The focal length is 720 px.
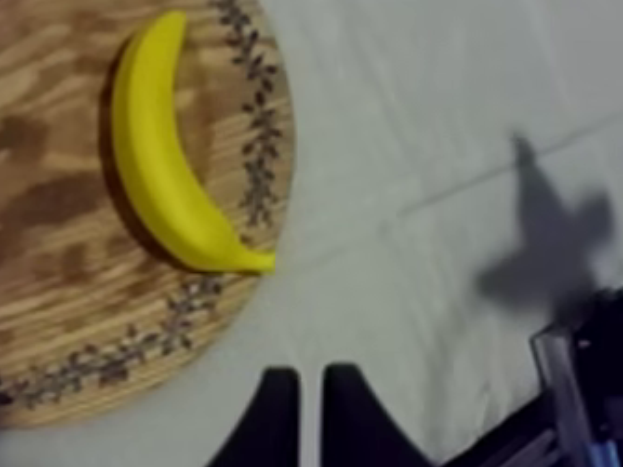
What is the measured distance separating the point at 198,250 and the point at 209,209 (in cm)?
2.2

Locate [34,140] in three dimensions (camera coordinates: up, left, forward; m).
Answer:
(0.051, 0.149, 0.365)

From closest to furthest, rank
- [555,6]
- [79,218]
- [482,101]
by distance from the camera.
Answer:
[79,218], [482,101], [555,6]

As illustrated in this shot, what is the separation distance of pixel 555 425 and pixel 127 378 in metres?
0.328

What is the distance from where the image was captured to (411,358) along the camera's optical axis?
0.459m

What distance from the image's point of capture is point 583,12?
0.619 meters

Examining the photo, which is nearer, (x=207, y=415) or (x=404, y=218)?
(x=207, y=415)

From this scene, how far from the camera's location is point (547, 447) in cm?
50.9

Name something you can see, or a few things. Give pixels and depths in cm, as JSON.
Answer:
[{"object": "wooden board", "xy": [39, 157], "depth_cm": 36.6}, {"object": "metal frame post", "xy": [592, 462], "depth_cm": 49.9}, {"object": "banana", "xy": [153, 146], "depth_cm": 35.7}]

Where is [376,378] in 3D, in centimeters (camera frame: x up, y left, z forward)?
(-9.1, -4.1, 44.4)

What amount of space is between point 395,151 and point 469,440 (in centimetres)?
20.3

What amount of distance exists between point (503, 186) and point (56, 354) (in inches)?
13.25

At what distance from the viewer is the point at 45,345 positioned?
1.149ft

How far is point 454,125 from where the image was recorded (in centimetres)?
51.0

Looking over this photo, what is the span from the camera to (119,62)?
0.392 meters

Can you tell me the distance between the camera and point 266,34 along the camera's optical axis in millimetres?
429

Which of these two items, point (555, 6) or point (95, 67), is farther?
point (555, 6)

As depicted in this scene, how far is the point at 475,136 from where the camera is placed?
518mm
